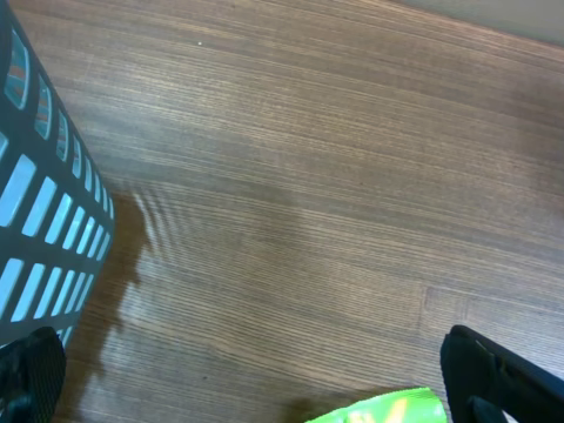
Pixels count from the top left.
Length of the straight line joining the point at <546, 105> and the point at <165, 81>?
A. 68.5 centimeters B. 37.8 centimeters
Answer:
B
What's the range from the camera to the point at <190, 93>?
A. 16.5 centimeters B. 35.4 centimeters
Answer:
B
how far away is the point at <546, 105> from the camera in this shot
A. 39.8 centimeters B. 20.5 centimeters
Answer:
A
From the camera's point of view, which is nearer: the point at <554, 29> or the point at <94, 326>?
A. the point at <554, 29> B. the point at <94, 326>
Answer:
B
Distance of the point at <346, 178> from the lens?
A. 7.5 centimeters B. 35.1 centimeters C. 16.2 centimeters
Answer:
B
